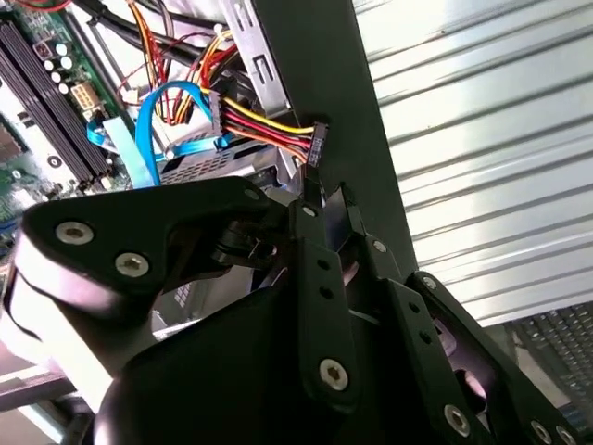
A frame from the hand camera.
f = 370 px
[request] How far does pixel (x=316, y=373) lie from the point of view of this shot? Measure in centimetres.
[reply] Approx. 6.3 centimetres
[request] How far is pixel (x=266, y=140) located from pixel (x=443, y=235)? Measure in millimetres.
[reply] Approx. 314 millimetres
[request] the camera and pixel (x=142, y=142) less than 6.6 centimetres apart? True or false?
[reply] False
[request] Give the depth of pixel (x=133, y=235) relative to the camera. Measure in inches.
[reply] Approx. 3.0 inches
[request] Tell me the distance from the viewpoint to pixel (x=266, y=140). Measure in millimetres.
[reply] Approx. 165 millimetres
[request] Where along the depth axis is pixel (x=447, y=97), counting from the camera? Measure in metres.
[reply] Approx. 0.335 metres
